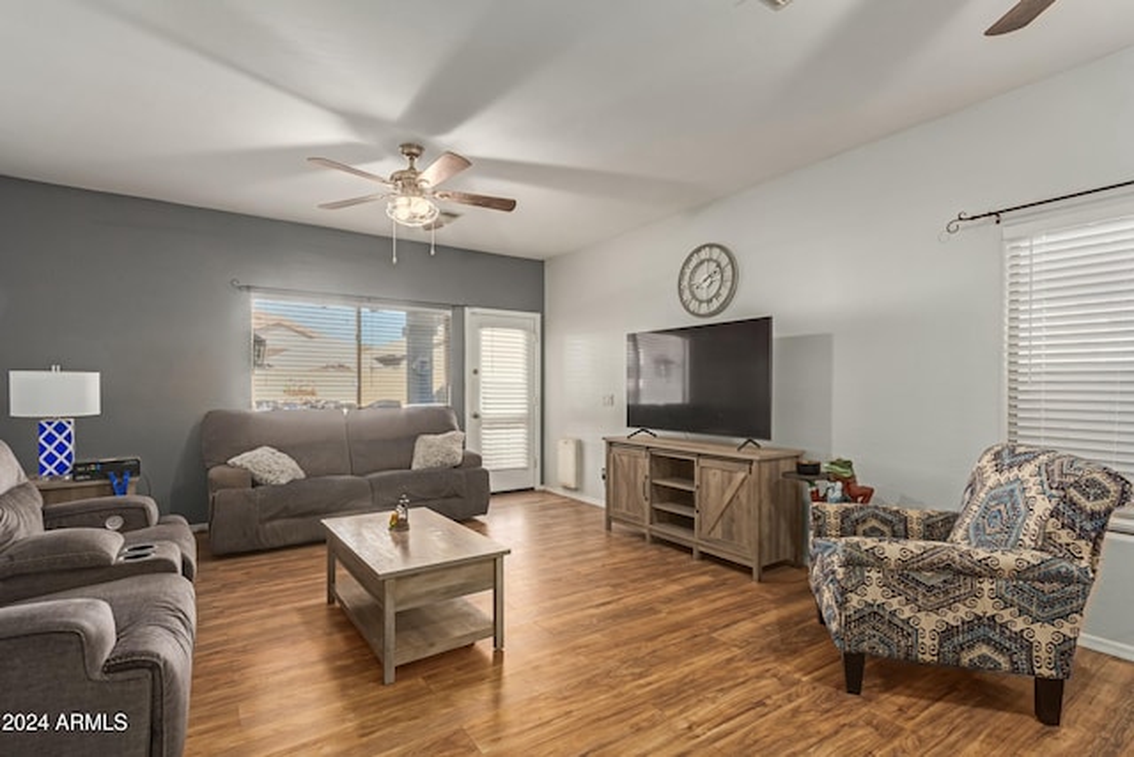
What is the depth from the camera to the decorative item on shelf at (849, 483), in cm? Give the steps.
Edge pixels: (831, 460), (866, 504)
Real span across the line of sight ≈ 33.2 cm
Apparent span = √((866 − 831)² + (504 − 460)²) = 56 px
Focal length ≈ 560 px
Distance = focal length × real span / apparent span = 560 × 33.2 / 56 = 332.0 cm
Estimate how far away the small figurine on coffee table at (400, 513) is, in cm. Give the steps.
Edge pixels: (400, 494), (400, 531)
Real span across the line of sight ≈ 19.8 cm
Apparent span = 531 − 494 = 37 px
Distance = focal length × real span / apparent span = 560 × 19.8 / 37 = 299.7 cm
